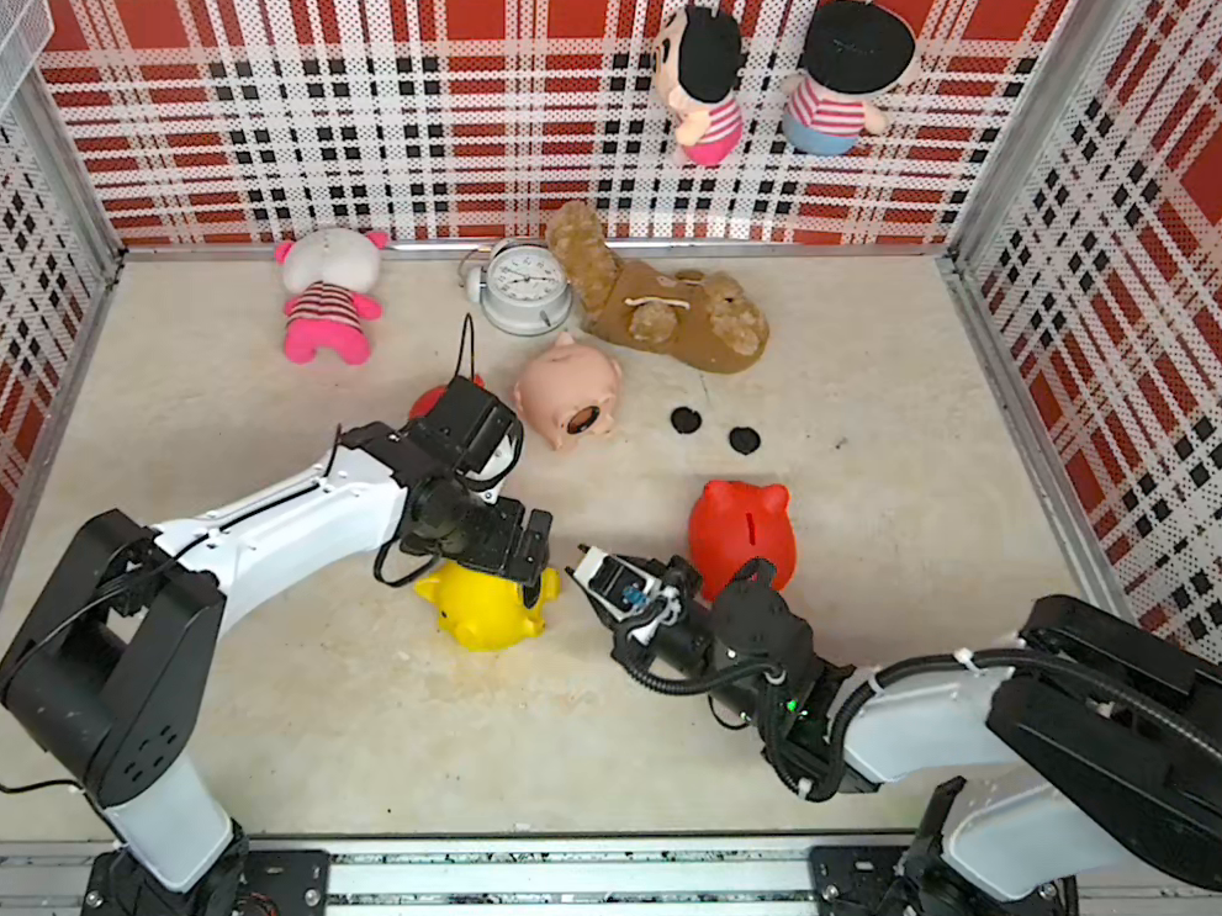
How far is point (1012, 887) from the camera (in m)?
0.610
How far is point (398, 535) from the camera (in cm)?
64.9
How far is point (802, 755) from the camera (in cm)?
66.0
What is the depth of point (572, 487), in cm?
100.0
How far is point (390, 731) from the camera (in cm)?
84.2
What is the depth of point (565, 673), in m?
0.874
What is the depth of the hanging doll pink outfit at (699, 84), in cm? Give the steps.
Endpoints: (699, 6), (699, 163)
Actual size ≈ 16.6 cm
Apparent size = 163 - 6 = 157 px
Focal length ≈ 900 px
Distance = focal length · actual size / apparent size = 900 · 16.6 / 157 = 95.2 cm
